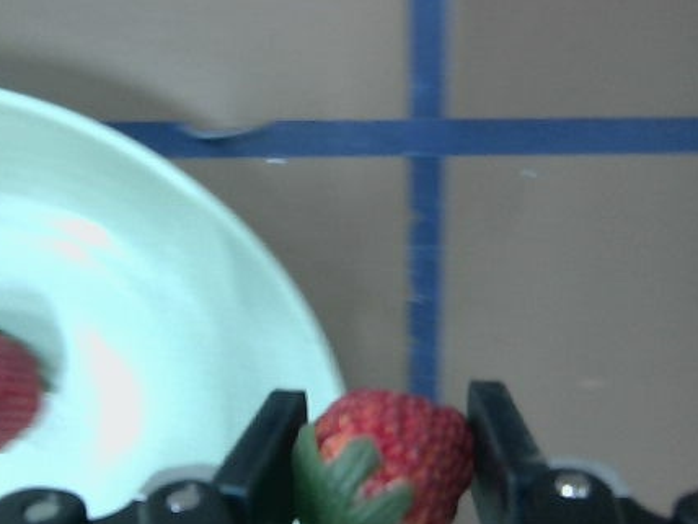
The range from the camera to the point at x=23, y=281 is 20.0 cm.
The scene depth at the point at x=118, y=165 is 17.8 cm.
The scene depth at the point at x=351, y=53 is 19.3 cm.
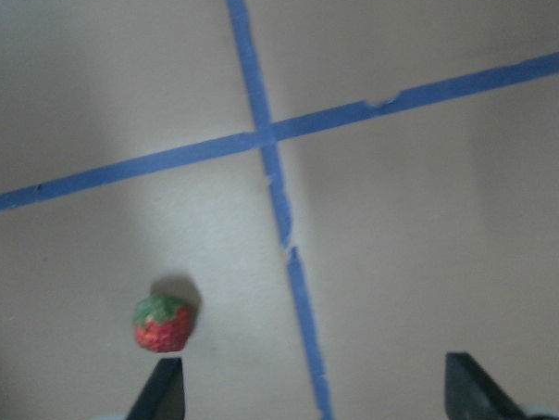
The range from the camera to the point at x=193, y=254 is 25.1 cm.
The scene depth at the point at x=157, y=201 is 24.5 cm.
The scene depth at the point at x=32, y=389 is 29.1 cm.
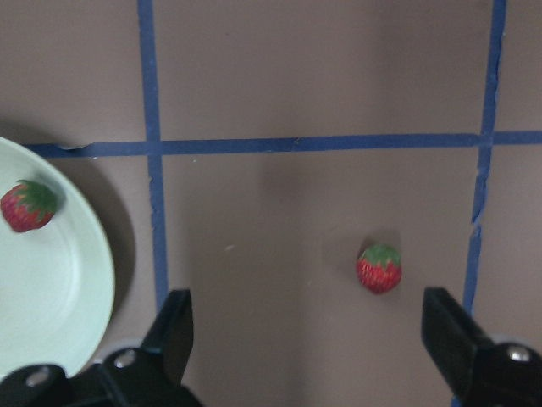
The range from the camera to the point at x=296, y=25 is 26.3 cm.
The scene depth at the point at x=59, y=100 is 26.4 cm.
The scene depth at the point at x=205, y=270 is 29.4 cm.
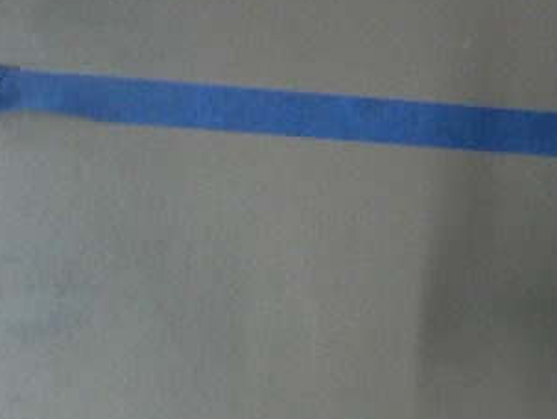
The range from the camera to the point at x=471, y=388 is 20.2 cm.
The scene depth at the point at x=111, y=181 is 19.5 cm.
The scene depth at the point at x=19, y=261 is 19.9 cm.
